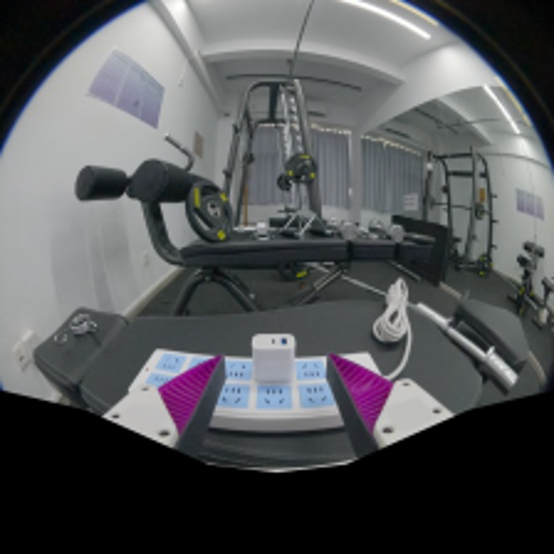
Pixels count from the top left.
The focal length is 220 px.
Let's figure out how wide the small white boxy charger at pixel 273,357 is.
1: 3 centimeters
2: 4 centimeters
2: 4 centimeters
